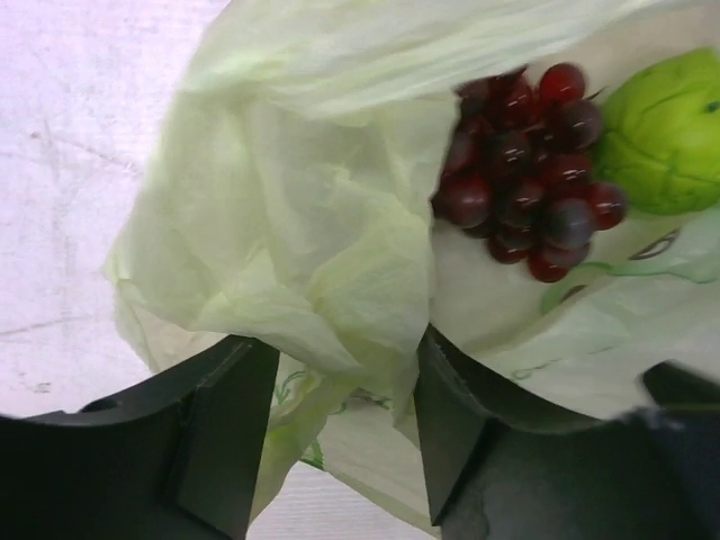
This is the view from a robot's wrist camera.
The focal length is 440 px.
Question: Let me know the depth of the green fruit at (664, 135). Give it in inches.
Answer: The green fruit at (664, 135) sits about 6.9 in away.

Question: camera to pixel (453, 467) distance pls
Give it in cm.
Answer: Somewhere near 7.8 cm.

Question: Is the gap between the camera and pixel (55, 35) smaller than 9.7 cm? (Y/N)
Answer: N

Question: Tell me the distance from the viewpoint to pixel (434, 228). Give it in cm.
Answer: Close to 23.2 cm.

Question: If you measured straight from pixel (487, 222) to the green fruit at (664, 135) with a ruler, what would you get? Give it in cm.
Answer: Looks like 7.6 cm.

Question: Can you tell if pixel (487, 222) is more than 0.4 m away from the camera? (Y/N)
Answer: N

